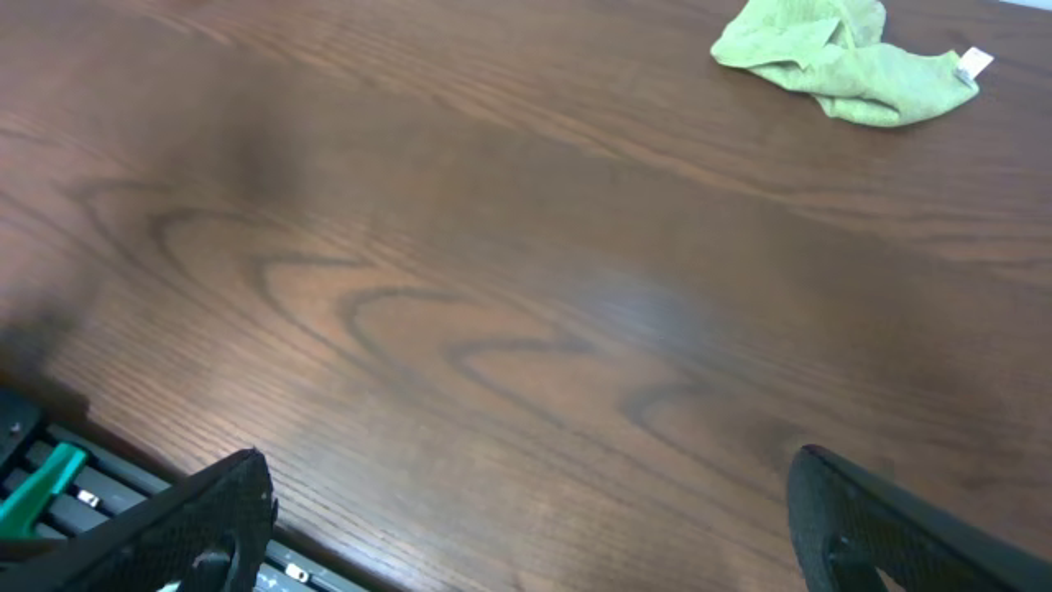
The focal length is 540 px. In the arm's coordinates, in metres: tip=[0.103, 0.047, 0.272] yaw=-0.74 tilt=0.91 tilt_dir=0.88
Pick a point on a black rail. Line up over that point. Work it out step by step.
Black rail: pixel (115, 494)
Where the gripper would land: (546, 548)
Offset right in the picture ≈ -0.290 m
Offset up in the picture ≈ 0.028 m
Picture right, in the arm's axes = (cos(yaw), sin(yaw)) = (cos(-0.74), sin(-0.74)) = (0.738, -0.674)
Picture up, in the arm's axes = (-sin(yaw), cos(yaw)) = (0.674, 0.738)
Move = offset right · picture right + offset up · picture up = -0.290 · (0.738, -0.674) + 0.028 · (0.674, 0.738) = (-0.195, 0.216) m
Goal = tip + move = (0.103, 0.047) + (-0.195, 0.216) = (-0.092, 0.263) m
Length of the move = √((-0.195)² + 0.216²) = 0.291 m
Already lined up (within 0.02 m)? 0.291 ≥ 0.02, so no
